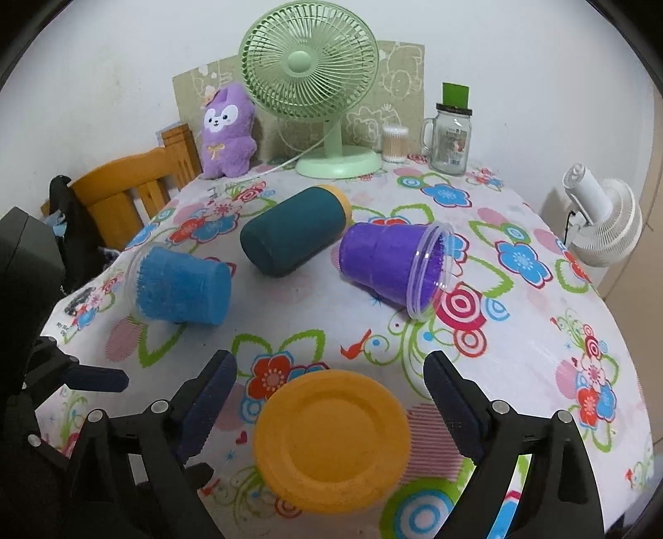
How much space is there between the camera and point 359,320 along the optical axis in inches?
8.10

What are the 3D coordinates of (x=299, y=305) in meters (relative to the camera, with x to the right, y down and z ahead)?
(-0.026, 0.019, 0.223)

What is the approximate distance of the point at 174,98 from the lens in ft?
1.42

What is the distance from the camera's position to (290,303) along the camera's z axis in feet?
0.74

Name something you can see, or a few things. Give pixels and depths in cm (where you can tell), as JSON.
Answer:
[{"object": "swab box", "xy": [394, 143], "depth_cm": 45.8}, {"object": "orange cup", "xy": [332, 440], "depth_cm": 7.4}, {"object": "glass jar mug", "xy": [450, 137]}, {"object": "purple plush toy", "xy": [228, 129], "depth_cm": 43.1}, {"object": "white fan", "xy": [601, 220]}, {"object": "green desk fan", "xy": [311, 71], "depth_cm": 26.6}]

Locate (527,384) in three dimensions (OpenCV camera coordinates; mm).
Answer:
(154, 79, 143)

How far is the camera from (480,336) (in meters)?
0.18

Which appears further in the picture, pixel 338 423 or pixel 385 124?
pixel 385 124

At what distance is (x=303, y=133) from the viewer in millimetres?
525

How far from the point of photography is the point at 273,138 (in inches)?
20.98

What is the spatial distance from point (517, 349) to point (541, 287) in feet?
0.33

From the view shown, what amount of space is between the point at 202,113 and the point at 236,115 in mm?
145

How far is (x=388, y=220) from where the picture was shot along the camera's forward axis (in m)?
0.31

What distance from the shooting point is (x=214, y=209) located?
0.38 m

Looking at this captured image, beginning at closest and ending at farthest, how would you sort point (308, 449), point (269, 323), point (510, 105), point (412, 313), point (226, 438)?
point (308, 449) < point (226, 438) < point (412, 313) < point (269, 323) < point (510, 105)

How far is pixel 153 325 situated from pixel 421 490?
0.882 feet

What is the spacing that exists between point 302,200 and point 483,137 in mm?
550

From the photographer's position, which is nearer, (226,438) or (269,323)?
(226,438)
